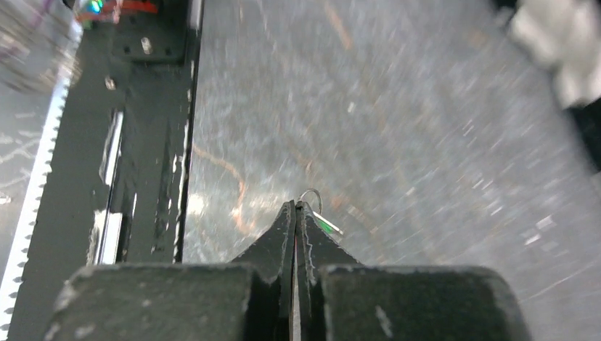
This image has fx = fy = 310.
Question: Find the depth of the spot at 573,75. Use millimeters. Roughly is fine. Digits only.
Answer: 356

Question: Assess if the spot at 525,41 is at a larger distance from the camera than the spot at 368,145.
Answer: Yes.

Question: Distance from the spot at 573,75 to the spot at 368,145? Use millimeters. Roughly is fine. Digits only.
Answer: 258

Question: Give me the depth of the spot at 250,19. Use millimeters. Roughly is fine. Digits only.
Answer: 358

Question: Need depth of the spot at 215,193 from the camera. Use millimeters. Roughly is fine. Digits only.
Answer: 284

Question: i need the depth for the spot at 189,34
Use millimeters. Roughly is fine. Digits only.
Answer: 339

